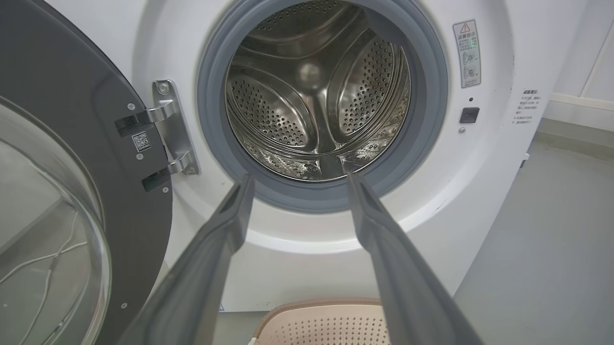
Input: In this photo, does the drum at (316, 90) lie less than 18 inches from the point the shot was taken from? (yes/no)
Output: no
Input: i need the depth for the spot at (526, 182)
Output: 37.2 inches
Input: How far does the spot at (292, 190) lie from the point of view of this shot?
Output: 16.9 inches
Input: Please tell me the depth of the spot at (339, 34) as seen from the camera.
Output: 23.9 inches
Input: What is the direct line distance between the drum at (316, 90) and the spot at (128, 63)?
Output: 19.0 inches
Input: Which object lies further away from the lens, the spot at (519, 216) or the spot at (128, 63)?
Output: the spot at (519, 216)
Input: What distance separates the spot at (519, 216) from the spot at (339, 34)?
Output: 33.5 inches
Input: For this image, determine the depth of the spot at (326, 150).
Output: 31.0 inches
